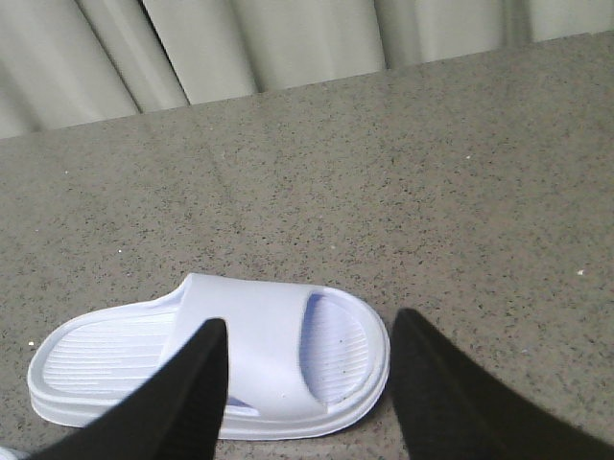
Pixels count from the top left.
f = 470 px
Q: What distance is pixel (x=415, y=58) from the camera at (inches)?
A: It's about 22.4 inches away.
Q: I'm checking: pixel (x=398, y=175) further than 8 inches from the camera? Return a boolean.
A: true
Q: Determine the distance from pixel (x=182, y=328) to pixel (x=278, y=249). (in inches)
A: ~5.2 inches
